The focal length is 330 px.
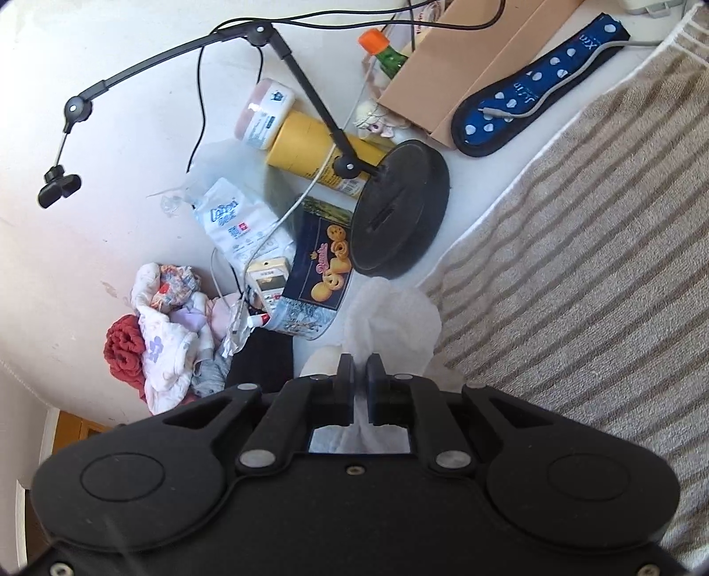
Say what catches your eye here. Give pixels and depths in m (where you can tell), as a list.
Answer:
- lid [321, 361]
- white cloth [392, 317]: 0.146 m

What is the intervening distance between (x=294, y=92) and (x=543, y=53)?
0.968 ft

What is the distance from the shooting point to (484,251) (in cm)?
23.3

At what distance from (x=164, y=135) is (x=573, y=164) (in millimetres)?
553

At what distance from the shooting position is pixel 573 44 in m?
0.165

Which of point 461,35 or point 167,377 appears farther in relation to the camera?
point 167,377

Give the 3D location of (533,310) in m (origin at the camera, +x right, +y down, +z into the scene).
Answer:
(0.109, 0.016, 0.182)

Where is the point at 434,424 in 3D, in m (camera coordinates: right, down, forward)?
(0.017, 0.031, 0.067)

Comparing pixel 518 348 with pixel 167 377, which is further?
pixel 167 377

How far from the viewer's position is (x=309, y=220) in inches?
17.03

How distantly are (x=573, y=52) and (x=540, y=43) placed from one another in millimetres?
53

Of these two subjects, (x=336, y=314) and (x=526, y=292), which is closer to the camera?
(x=526, y=292)

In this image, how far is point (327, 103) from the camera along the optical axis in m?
0.427

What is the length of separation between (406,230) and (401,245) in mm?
14

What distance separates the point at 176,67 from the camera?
35.1 centimetres

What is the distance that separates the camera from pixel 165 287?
596 millimetres

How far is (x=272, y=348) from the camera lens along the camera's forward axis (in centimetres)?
54.9

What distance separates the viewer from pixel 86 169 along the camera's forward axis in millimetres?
448
